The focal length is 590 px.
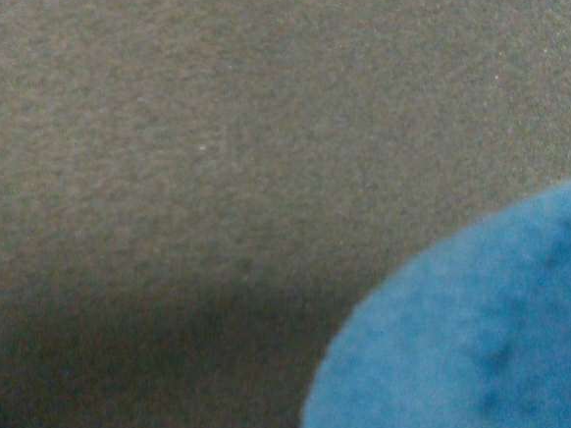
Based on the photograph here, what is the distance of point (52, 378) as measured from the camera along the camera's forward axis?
135 millimetres

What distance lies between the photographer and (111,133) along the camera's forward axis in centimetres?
13.5

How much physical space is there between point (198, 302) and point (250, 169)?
32 mm

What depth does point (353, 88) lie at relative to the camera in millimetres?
134

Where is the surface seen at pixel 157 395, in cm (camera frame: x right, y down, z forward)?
(-2.8, 4.0, 13.5)

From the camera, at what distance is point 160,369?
0.135 metres

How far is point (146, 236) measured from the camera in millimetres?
135

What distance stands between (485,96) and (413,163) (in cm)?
2.2

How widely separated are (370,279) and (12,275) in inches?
3.15

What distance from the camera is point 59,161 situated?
135 mm

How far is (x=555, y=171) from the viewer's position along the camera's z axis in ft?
0.434

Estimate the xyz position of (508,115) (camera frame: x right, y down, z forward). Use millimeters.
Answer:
(50, -22, 133)

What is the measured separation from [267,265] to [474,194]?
0.161 ft

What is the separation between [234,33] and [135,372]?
7.9 centimetres

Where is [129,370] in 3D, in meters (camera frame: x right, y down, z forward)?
(-0.035, 0.035, 0.135)

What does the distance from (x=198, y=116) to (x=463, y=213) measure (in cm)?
6.3

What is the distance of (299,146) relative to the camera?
0.440 ft

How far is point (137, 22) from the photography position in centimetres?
13.5
